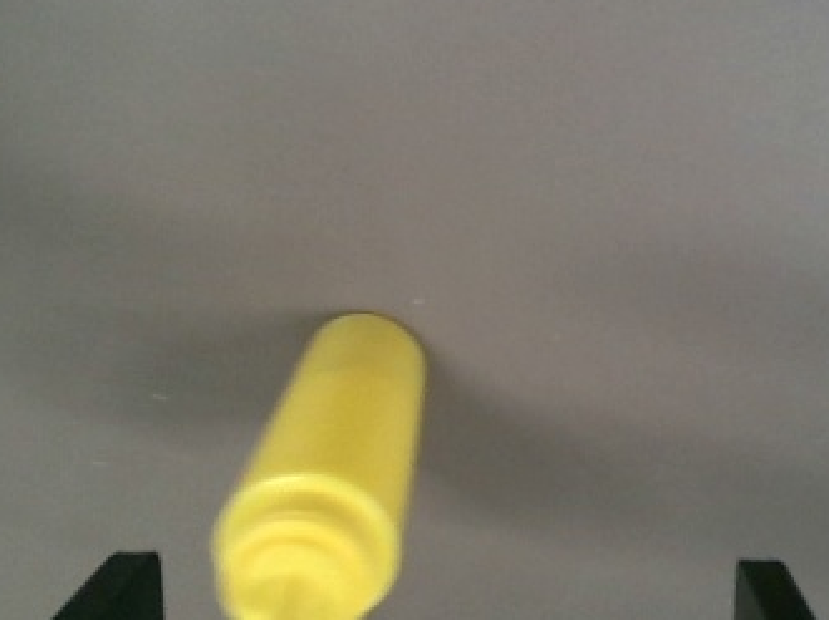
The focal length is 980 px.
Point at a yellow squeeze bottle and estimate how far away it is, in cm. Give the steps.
Pixel: (310, 523)
Opposite edges: (217, 520), (379, 601)
Size in the image = sqrt((379 - 217)^2 + (601 - 520)^2) = 181 px
Physical size ≈ 4.9 cm
Depth = focal length * physical size / size in the image = 980 * 4.9 / 181 = 26.5 cm
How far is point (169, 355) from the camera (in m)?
0.39
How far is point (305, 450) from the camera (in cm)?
27.5
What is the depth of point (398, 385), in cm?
34.0
